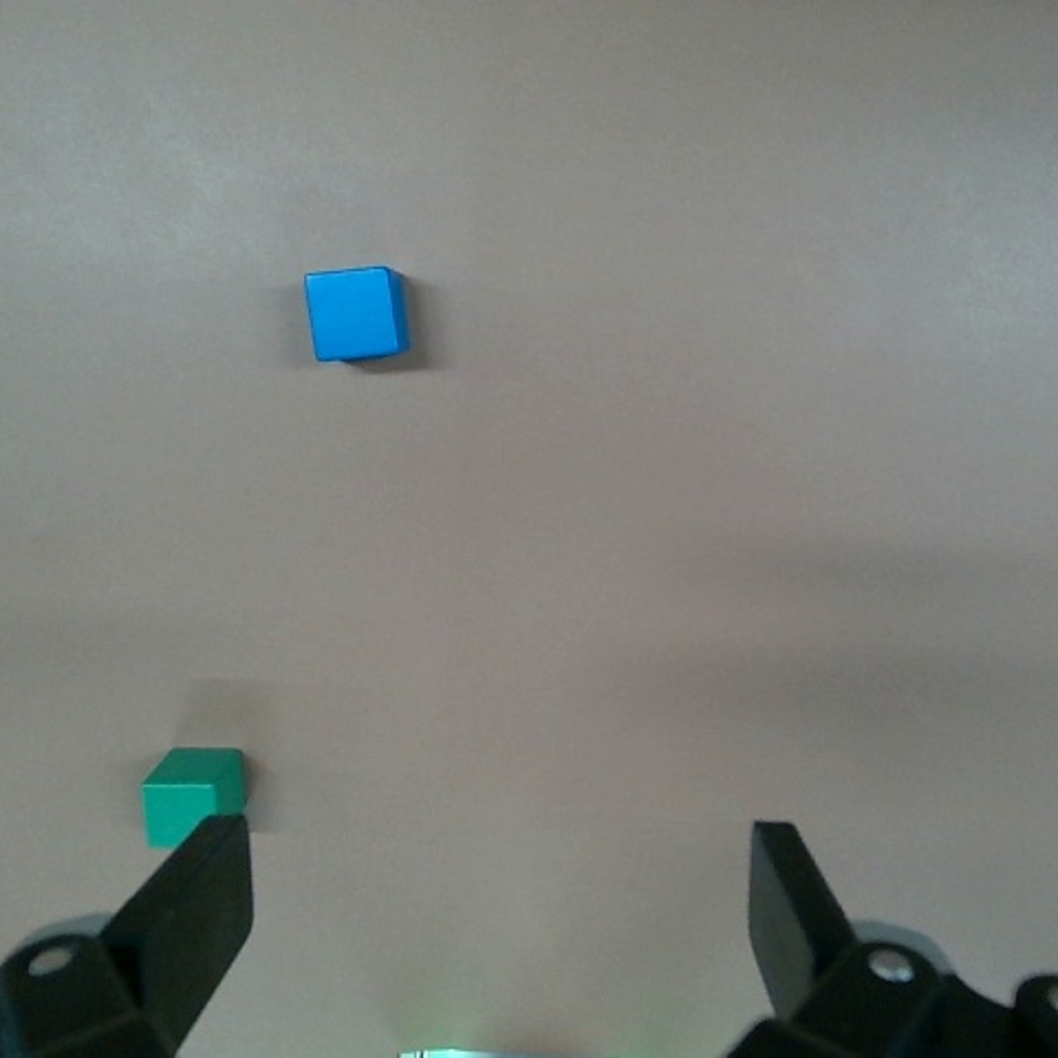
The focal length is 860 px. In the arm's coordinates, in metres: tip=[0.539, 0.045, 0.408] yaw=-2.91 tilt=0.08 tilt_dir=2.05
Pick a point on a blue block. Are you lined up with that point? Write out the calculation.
Blue block: pixel (355, 307)
Going straight down, the gripper lands at: (530, 501)
Error right in the image: about -0.097 m
Error up in the image: about 0.121 m
Image right, in the arm's axes = (cos(yaw), sin(yaw)) = (cos(-2.91), sin(-2.91)) = (-0.973, -0.230)
Image up, in the arm's axes = (-sin(yaw), cos(yaw)) = (0.230, -0.973)
Move = error right * image right + error up * image up = -0.097 * (-0.973, -0.230) + 0.121 * (0.230, -0.973) = (0.122, -0.095) m
Goal = tip + move = (0.539, 0.045) + (0.122, -0.095) = (0.661, -0.050) m
Length of the move = sqrt(0.122^2 + (-0.095)^2) = 0.155 m
Lined up (within 0.02 m)? 0.155 >= 0.02, so no
